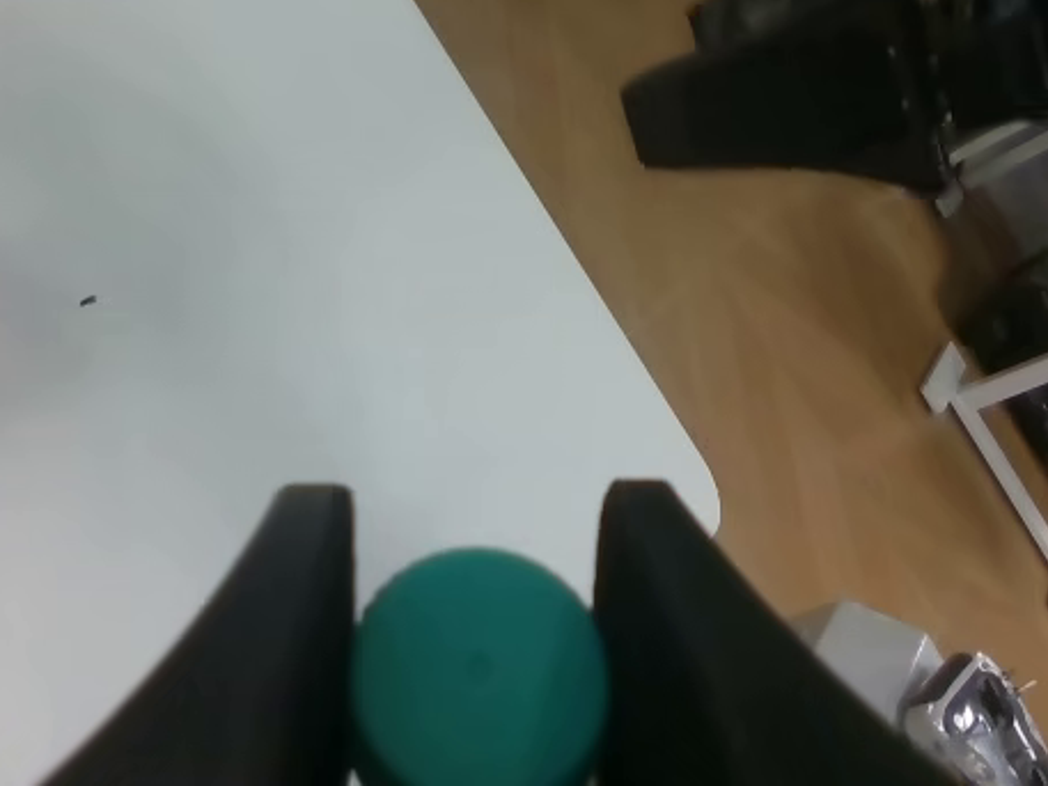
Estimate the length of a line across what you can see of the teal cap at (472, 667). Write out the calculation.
Physical size ≈ 1.9 cm
Opposite edges: (352, 667), (606, 667)
Apparent size = 606 - 352 = 254 px
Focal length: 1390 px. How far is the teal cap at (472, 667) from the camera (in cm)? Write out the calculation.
Distance = focal length · physical size / apparent size = 1390 · 1.9 / 254 = 10.4 cm
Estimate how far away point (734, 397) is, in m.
1.788
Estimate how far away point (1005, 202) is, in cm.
287.2
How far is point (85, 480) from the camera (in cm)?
42.1
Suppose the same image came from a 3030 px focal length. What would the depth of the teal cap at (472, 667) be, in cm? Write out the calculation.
Distance = focal length · physical size / apparent size = 3030 · 1.9 / 254 = 22.7 cm
